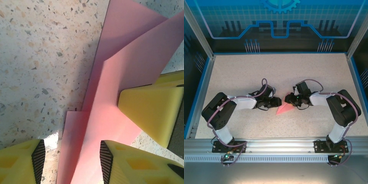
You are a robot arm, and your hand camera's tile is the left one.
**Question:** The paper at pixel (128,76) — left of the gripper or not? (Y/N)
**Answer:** N

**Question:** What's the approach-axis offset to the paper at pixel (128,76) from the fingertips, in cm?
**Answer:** The paper at pixel (128,76) is 4 centimetres ahead.

